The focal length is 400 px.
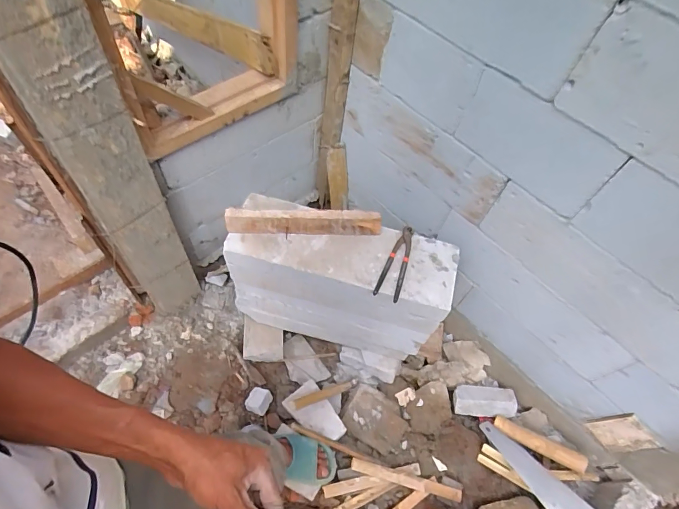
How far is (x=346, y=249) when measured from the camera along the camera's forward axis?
1.05 m

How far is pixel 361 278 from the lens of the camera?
3.308ft

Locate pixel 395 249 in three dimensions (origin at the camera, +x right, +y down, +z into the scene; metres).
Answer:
(0.142, -0.011, 1.051)

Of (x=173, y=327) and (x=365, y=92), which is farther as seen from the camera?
(x=173, y=327)

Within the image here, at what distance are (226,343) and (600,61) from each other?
1.25 meters

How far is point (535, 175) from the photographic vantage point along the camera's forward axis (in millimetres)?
926

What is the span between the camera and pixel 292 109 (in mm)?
1212

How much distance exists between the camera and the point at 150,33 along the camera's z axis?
2.04m

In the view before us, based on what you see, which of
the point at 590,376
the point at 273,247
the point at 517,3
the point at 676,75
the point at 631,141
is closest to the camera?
the point at 676,75

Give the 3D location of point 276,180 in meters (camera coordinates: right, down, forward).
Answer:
(-0.223, -0.256, 1.420)

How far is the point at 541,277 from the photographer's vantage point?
1095 mm

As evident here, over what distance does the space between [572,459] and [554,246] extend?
689 millimetres

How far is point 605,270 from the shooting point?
93.9 centimetres

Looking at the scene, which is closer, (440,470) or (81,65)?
(81,65)

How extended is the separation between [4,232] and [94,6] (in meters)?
1.23

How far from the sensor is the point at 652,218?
80.9cm

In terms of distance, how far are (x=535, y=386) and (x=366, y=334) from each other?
593mm

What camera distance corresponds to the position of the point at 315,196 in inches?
66.09

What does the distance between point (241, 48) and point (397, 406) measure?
1201 mm

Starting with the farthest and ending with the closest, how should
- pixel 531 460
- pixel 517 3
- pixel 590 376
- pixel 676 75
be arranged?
pixel 531 460 > pixel 590 376 > pixel 517 3 > pixel 676 75

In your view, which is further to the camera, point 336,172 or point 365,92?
point 336,172

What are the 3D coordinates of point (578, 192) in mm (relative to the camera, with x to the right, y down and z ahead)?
(505, -128, 879)

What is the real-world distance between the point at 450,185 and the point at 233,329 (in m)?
0.87
